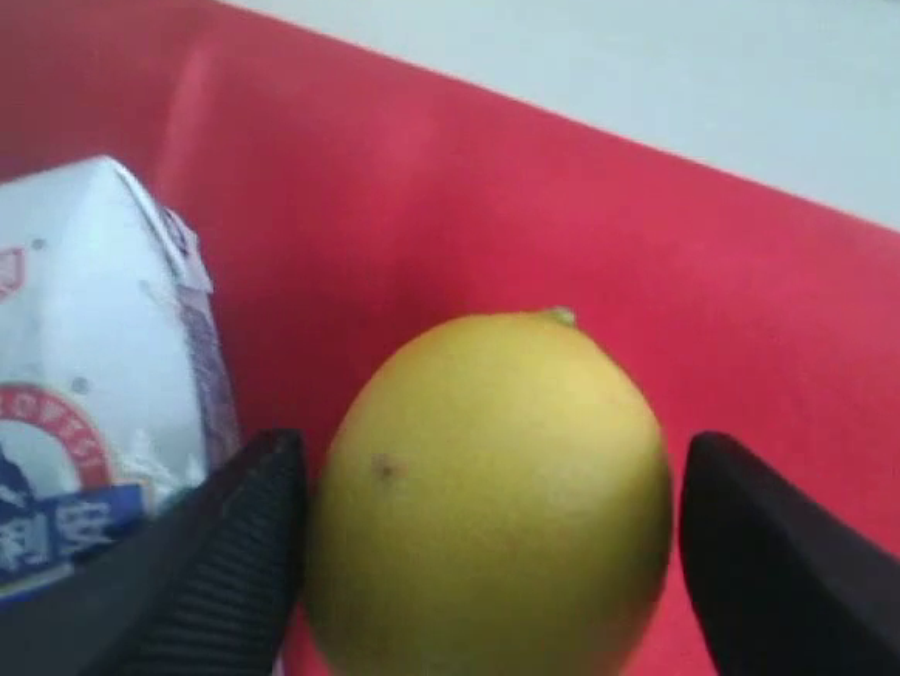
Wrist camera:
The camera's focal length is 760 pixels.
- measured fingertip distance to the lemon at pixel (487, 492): 2.7cm
